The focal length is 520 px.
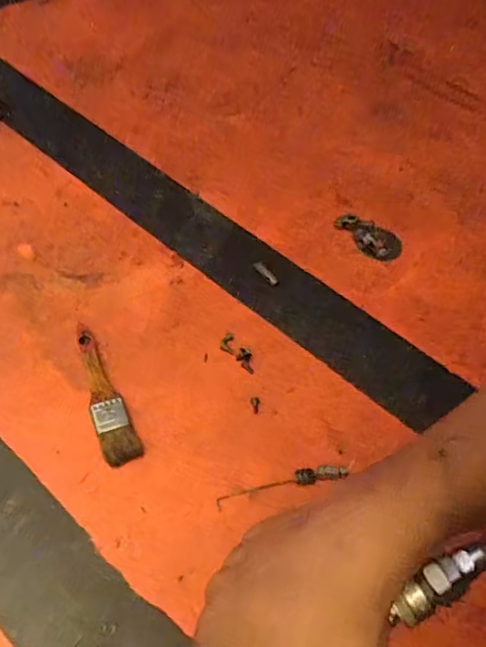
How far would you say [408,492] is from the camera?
224 mm

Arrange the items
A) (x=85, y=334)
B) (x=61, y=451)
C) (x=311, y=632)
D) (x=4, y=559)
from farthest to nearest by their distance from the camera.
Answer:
(x=85, y=334) → (x=61, y=451) → (x=4, y=559) → (x=311, y=632)

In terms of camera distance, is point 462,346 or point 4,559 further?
point 462,346

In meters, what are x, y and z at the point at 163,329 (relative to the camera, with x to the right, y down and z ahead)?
(-0.096, 0.008, 0.615)

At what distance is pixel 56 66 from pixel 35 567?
33.82 inches

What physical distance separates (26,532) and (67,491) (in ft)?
0.16

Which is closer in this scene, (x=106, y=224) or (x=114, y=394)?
(x=114, y=394)

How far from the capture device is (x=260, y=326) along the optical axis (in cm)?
61.2

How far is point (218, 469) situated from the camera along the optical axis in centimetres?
51.4

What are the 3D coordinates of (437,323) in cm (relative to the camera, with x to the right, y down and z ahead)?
(23.8, 0.1, 66.1)

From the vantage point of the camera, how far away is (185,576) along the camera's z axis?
453mm

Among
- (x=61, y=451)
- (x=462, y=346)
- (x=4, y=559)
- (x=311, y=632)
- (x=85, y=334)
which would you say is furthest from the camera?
(x=462, y=346)

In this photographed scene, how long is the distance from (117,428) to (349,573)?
341 mm

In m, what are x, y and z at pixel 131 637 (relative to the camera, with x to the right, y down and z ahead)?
(-0.094, 0.265, 0.423)

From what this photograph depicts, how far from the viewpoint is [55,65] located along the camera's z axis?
941mm

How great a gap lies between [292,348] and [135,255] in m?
0.24

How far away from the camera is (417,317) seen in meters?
0.66

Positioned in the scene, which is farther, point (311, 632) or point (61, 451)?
point (61, 451)

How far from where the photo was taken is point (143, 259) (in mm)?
669

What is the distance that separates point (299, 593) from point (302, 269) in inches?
19.62

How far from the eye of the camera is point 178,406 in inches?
21.64

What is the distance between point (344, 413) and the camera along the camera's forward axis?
0.56 metres

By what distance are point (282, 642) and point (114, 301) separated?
0.47 metres
